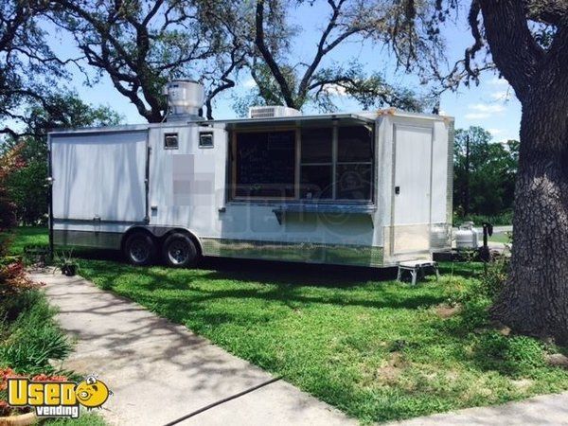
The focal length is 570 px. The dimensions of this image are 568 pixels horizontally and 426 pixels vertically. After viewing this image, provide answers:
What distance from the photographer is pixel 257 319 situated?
22.2 feet

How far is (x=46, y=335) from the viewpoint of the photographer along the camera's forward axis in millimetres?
5098

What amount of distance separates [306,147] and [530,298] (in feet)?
15.4

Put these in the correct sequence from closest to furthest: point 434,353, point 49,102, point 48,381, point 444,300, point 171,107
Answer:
1. point 48,381
2. point 434,353
3. point 444,300
4. point 171,107
5. point 49,102

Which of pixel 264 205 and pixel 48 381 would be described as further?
pixel 264 205

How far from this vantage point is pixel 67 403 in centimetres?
385

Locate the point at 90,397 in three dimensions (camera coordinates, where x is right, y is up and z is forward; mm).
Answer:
(-1384, -1317, 4062)

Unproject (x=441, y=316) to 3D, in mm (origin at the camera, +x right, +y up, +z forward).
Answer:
(1860, -1223, 6703)

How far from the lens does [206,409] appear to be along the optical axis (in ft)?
13.8

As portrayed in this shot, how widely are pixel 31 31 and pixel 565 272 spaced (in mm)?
19463

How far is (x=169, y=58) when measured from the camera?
65.2 feet

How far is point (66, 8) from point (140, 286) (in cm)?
1129

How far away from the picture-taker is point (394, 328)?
20.6 feet

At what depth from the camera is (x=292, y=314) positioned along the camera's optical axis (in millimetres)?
7035

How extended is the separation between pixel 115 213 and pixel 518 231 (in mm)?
7937

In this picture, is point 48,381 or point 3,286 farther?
point 3,286

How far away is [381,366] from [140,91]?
16983 millimetres

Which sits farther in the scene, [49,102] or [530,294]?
[49,102]

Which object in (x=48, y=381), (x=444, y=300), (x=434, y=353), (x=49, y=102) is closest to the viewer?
(x=48, y=381)

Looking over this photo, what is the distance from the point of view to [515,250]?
5.95m

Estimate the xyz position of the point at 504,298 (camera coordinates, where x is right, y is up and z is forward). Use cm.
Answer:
(234, -91, 604)

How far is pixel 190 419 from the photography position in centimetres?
404

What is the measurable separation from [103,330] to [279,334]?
2.00 metres
